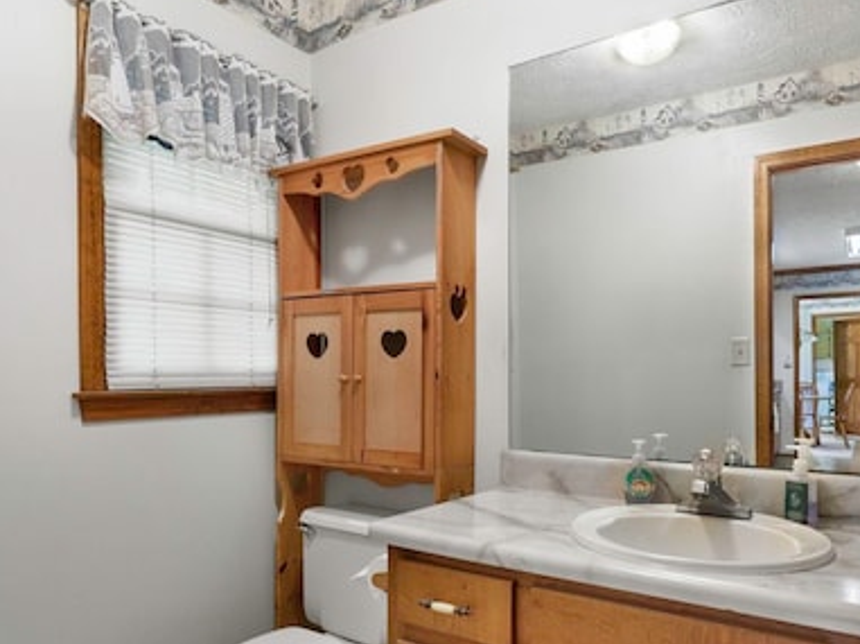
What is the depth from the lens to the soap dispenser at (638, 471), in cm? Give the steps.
Edges: (641, 438), (641, 504)
Physical size across the line of sight ≈ 16.3 cm
Size in pixels = 504 − 438 = 66 px
Focal length ≈ 630 px
Depth = focal length × physical size ÷ size in pixels = 630 × 16.3 ÷ 66 = 155.6 cm
